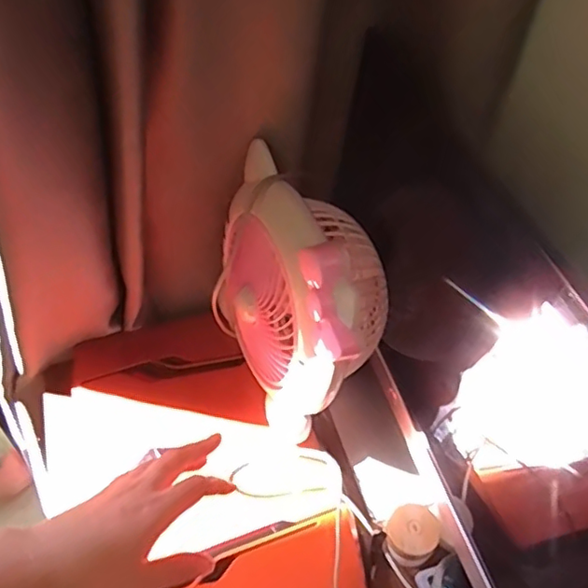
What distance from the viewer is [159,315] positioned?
766 mm

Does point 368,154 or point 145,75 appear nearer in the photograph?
point 145,75

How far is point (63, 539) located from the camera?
36.0cm

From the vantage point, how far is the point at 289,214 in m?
0.55

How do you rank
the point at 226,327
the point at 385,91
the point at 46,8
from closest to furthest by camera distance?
1. the point at 46,8
2. the point at 385,91
3. the point at 226,327

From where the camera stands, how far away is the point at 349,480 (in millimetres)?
673

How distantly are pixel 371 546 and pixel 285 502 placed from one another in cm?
10.2

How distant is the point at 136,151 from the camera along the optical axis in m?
0.52

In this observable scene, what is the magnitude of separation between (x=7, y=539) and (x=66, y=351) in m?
0.42

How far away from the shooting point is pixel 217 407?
0.71 meters

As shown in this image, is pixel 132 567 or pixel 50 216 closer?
pixel 132 567

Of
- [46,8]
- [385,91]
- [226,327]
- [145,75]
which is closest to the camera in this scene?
[46,8]

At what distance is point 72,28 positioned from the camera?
1.372 ft

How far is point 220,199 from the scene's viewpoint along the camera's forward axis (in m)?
0.66

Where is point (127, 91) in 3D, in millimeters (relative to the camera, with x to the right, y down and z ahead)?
(-135, -164, 475)

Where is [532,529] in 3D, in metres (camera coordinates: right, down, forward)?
(0.268, 0.265, 0.658)

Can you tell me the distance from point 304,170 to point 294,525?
0.38 m

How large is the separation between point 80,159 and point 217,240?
9.35 inches

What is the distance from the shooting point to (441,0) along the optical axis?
554mm

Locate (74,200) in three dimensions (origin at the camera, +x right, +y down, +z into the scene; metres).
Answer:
(-0.194, -0.083, 0.517)

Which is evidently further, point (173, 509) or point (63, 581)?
point (173, 509)

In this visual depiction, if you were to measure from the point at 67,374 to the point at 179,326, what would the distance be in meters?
0.16

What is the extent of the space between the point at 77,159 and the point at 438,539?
1.664 feet
